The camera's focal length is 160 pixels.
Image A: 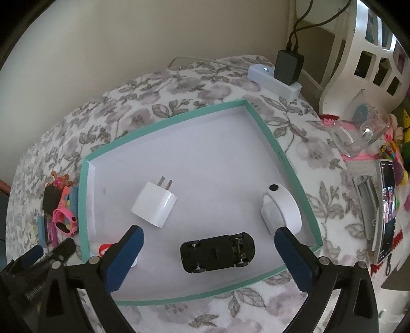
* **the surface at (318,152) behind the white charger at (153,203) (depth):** 3.6 cm
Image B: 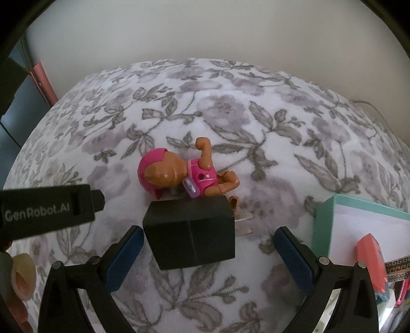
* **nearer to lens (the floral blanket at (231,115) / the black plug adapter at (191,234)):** the black plug adapter
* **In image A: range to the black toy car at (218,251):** 14.1 cm
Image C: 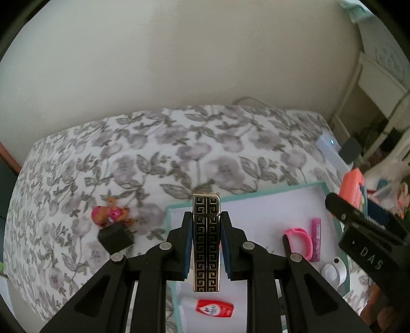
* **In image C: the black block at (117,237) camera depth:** 20.1 cm
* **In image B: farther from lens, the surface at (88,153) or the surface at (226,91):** the surface at (226,91)
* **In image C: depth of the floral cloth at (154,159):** 31.1 cm
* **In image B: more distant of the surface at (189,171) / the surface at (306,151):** the surface at (306,151)
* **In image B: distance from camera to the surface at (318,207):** 10.9 cm
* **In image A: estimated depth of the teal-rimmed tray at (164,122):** 21.7 cm
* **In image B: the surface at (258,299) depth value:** 8.7 cm
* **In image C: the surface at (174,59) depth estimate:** 30.9 cm
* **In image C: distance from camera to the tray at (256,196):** 24.1 cm
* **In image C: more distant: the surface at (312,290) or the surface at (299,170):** the surface at (299,170)
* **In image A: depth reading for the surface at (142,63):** 33.7 cm
